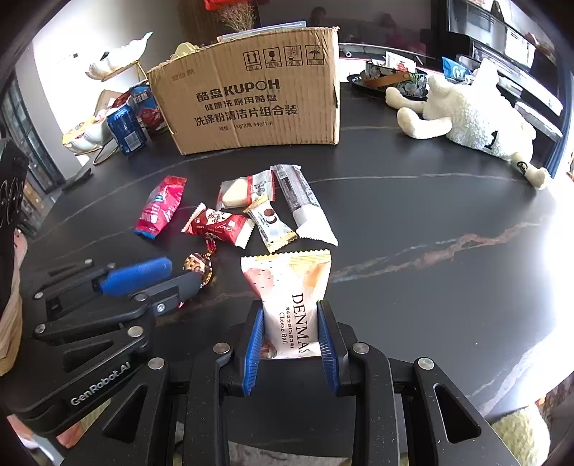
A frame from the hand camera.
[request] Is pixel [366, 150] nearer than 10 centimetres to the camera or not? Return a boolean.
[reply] False
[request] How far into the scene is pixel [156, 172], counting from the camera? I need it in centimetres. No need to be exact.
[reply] 29 centimetres
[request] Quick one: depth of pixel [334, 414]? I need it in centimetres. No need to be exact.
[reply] 11 centimetres
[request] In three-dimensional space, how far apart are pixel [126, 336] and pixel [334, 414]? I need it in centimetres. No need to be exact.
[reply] 12 centimetres
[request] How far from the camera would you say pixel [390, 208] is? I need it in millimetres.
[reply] 190 millimetres
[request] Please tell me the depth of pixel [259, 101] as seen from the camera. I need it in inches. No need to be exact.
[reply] 8 inches
